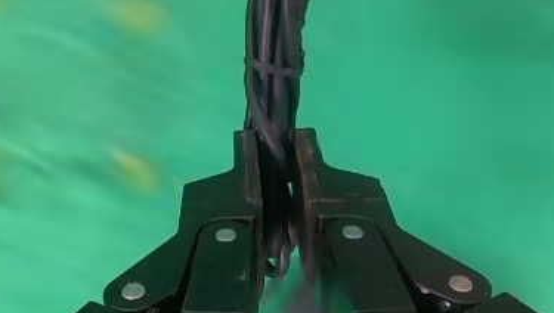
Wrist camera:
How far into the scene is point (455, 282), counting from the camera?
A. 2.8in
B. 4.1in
B
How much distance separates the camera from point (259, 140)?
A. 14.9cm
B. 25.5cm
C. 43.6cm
A
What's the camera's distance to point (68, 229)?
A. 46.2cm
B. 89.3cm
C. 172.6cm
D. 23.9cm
D
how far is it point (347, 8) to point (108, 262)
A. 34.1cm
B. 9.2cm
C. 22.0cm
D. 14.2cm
D
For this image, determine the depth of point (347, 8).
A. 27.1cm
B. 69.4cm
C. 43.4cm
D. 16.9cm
A
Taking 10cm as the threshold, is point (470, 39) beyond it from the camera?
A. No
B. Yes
B
